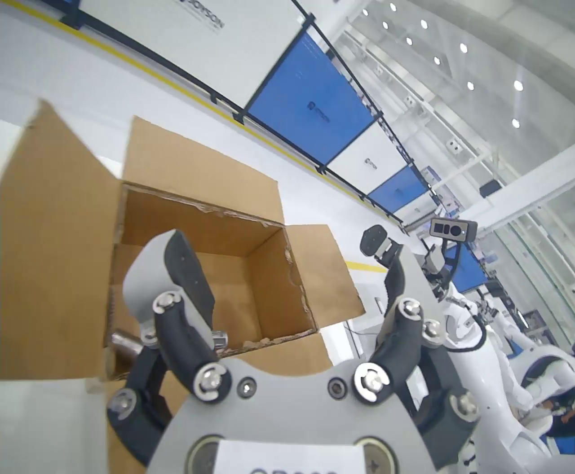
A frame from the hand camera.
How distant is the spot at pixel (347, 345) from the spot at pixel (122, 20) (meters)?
2.65 m
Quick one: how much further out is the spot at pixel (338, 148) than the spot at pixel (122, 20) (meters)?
1.76 m
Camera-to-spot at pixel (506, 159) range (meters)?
4.43 m
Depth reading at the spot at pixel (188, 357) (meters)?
0.06 m
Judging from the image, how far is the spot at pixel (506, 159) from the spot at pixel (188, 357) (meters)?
6.75 m
